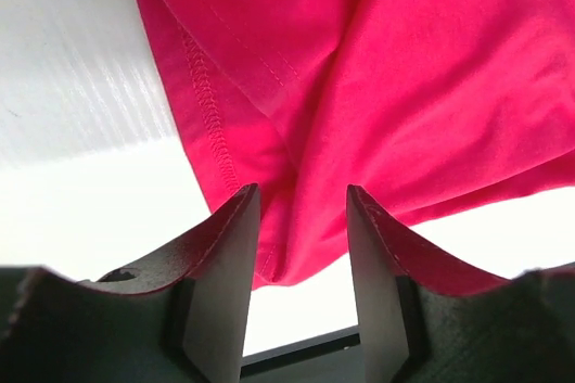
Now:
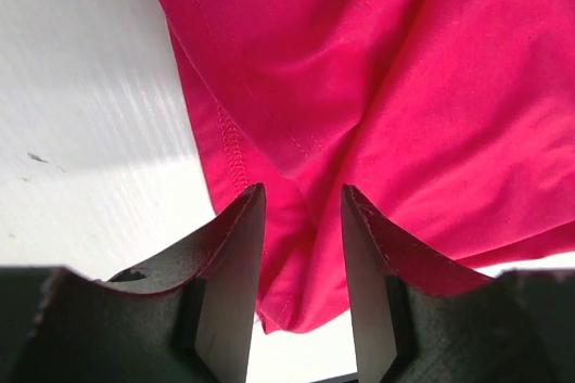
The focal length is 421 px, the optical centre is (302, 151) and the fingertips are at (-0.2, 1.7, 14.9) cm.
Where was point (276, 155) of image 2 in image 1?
[249, 86]
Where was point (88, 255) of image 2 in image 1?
[54, 211]
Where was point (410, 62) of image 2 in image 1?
out of view
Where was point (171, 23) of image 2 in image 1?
out of view
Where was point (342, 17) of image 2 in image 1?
out of view
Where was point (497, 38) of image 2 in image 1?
out of view
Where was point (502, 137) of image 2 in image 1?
[489, 63]
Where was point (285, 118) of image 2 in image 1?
[257, 42]
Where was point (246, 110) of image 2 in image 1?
[213, 32]
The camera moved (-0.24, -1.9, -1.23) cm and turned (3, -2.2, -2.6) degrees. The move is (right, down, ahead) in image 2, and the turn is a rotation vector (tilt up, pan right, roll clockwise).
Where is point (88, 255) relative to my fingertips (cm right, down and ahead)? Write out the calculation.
Same point in image 1: (54, 211)
Lens distortion: small
With the camera's turn undone = (54, 211) rotated by (-3, 2.2, 2.6) degrees = (71, 221)
Shift in y = 221 - 255 = -34 px
Pixels from centre = 221 - 151 = 70 px
Depth = (focal length * move down - pixels from centre * move ahead) / shift = (421 * (-1.9) - 70 * (-1.23)) / (-34) = (-799.9 - (-86.1)) / (-34) = -713.8 / (-34) = 21.0 cm
Right of the camera = (x - centre x) * depth / focal length = (88 - 302) * 21.0 / 421 = -10.7 cm
Down from the camera = (y - centre y) * depth / focal length = (255 - 151) * 21.0 / 421 = 5.2 cm
Offset = (right, down, depth) - fingertips = (-10.7, 5.2, 21.0) - (-0.2, 1.7, 14.9) = (-10.5, 3.5, 6.1) cm
If I closed now, would that point be between the fingertips? no
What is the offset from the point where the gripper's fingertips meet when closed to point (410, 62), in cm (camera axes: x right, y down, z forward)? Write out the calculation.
Same point in image 1: out of view, so can't triangulate
Depth ≈ 15.7 cm
Right of the camera = (x - centre x) * depth / focal length = (410 - 302) * 15.7 / 421 = 4.0 cm
Down from the camera = (y - centre y) * depth / focal length = (62 - 151) * 15.7 / 421 = -3.3 cm
Offset = (right, down, depth) - fingertips = (4.0, -3.3, 15.7) - (-0.2, 1.7, 14.9) = (4.2, -5.0, 0.8) cm
If I closed now, would that point be between the fingertips? no
